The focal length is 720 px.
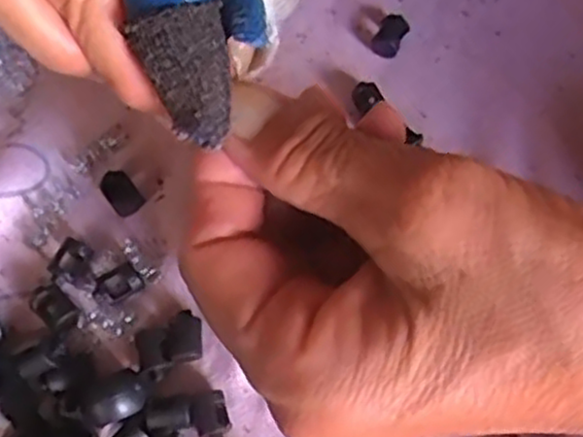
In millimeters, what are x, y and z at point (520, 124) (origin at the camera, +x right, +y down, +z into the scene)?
(78, -32, 244)

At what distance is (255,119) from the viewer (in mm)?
172

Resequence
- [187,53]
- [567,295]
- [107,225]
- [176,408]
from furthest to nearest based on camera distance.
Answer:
[107,225] → [176,408] → [187,53] → [567,295]

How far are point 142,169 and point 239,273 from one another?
0.311ft

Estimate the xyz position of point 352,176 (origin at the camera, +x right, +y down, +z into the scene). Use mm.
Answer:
(13, -9, 155)

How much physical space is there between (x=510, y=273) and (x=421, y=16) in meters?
0.15

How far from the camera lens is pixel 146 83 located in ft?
0.57

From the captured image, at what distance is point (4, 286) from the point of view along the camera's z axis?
231 millimetres

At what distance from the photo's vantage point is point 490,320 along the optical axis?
0.14m

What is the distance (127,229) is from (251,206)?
0.247 ft

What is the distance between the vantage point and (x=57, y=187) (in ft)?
0.80

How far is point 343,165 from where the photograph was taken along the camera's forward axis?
15.6 cm

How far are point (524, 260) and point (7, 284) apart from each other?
0.541 ft

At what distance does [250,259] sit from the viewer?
16.7 cm

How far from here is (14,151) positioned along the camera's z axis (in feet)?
0.80

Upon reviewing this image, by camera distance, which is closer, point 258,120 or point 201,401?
point 258,120

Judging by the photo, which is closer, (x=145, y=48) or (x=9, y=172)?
(x=145, y=48)

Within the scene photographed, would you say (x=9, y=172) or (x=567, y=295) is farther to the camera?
(x=9, y=172)

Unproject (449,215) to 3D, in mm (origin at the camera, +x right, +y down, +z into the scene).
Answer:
(31, -1, 142)

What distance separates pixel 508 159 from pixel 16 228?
0.16 metres

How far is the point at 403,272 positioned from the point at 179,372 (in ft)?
0.32

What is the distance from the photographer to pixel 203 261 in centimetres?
16.8

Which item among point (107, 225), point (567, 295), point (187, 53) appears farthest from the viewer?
point (107, 225)
